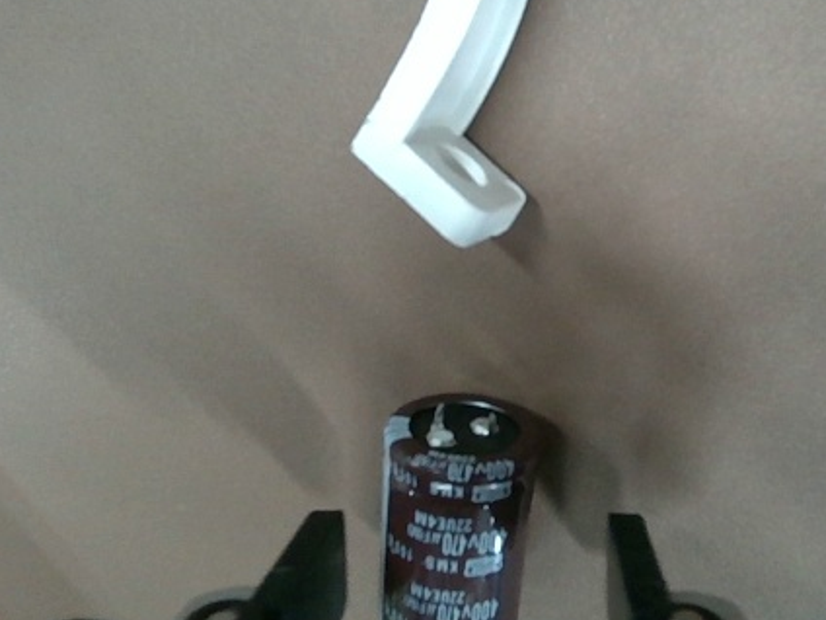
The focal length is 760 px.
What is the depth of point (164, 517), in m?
0.190
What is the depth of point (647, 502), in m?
0.160
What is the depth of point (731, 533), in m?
0.158
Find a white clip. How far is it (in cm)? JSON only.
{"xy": [412, 145], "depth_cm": 12.2}
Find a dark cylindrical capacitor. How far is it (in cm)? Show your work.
Pixel: (460, 449)
Endpoints: (385, 518), (525, 541)
Size in the image = sqrt((525 - 385)^2 + (541 - 518)^2) = 142 px
Real size: about 2.8 cm
Distance from the camera = focal length * real size / size in the image = 760 * 2.8 / 142 = 15.0 cm
